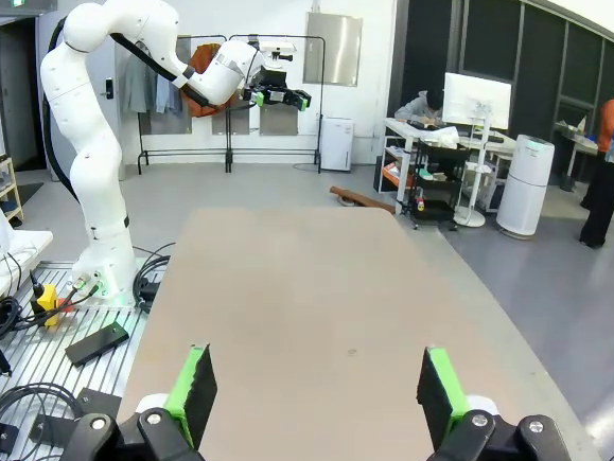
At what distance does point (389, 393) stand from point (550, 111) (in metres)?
5.26

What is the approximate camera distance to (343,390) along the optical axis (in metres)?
0.53

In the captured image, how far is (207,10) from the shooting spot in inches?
139.40

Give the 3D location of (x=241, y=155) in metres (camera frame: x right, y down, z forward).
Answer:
(-0.743, -0.859, 4.270)

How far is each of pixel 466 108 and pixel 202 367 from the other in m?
3.32

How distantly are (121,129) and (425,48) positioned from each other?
135.85 inches

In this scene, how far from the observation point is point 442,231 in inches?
120.25

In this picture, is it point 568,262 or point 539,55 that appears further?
point 539,55

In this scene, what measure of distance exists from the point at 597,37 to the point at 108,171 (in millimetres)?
6072

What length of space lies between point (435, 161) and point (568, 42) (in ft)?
10.56

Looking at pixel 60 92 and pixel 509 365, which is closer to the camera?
pixel 60 92

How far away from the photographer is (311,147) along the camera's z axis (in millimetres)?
4311

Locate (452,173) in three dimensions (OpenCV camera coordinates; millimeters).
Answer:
(1232, -492, 3085)

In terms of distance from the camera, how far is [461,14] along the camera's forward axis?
3.73 m

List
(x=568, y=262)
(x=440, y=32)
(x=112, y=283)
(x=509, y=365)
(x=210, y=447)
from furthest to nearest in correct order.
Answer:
(x=440, y=32) > (x=568, y=262) > (x=509, y=365) > (x=112, y=283) > (x=210, y=447)

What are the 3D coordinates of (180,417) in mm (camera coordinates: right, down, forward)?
(-37, 54, 98)

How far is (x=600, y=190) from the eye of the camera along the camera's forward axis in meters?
2.78

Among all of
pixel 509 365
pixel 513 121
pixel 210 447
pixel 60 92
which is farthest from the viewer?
pixel 513 121

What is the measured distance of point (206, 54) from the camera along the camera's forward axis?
3.60 meters

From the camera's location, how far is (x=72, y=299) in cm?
83.6

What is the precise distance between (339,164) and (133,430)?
4.14 m

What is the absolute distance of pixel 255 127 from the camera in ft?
13.61
